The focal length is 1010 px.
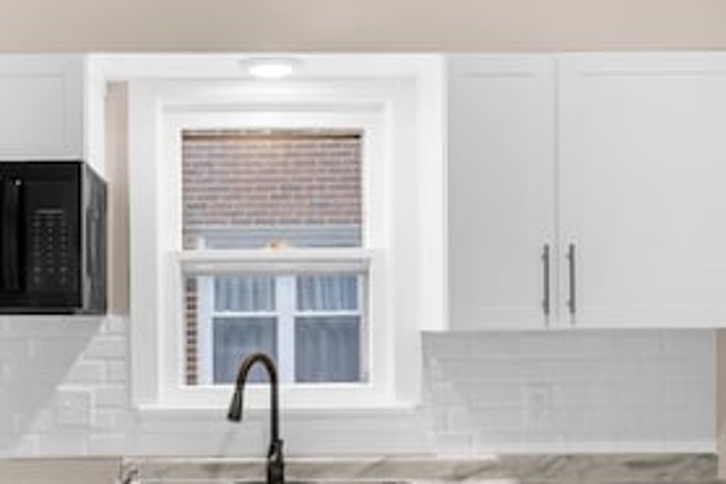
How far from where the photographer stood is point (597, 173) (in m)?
2.82

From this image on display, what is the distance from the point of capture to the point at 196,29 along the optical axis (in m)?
2.92

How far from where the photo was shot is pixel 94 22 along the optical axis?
9.46ft

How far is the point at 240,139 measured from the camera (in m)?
3.21

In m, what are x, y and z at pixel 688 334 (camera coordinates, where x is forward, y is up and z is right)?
(3.17, -0.29, 0.96)

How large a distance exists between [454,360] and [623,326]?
1.74 ft

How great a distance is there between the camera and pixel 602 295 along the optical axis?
279cm

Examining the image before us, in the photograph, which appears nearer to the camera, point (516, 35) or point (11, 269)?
point (11, 269)

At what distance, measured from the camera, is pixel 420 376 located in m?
3.09

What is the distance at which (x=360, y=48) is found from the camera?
296 centimetres

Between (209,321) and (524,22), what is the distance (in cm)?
126

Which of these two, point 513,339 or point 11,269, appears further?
point 513,339

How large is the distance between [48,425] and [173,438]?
0.38 metres

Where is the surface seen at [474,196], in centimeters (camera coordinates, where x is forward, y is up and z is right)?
(278, 11, 29)

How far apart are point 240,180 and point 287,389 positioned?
0.67 m

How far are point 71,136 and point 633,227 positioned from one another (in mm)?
1521

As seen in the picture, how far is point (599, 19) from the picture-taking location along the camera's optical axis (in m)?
3.02

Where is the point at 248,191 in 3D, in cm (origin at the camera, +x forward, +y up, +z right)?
(320, 16, -36)

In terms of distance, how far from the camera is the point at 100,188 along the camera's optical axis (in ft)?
9.27

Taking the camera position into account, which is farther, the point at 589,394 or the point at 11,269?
the point at 589,394

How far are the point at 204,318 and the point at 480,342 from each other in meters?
0.85
